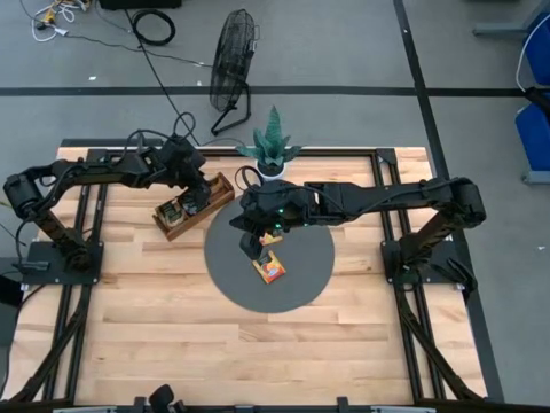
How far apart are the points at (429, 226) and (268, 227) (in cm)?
36.6
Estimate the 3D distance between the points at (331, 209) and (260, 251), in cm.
17.3
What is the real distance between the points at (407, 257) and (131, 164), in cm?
70.5
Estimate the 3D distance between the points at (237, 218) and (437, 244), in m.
0.460
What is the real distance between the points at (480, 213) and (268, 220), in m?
0.387
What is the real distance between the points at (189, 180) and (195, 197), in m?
0.051
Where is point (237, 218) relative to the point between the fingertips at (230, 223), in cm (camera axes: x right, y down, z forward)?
1.6, -1.1, -1.8
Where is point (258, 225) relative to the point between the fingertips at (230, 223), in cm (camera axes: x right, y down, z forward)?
6.0, 0.2, -7.0
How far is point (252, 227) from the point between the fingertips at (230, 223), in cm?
9.6
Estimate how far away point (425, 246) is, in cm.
84.1
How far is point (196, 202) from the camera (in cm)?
96.6
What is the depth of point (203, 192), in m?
0.953
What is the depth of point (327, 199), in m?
0.676
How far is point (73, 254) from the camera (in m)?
0.911
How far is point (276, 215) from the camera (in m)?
0.730
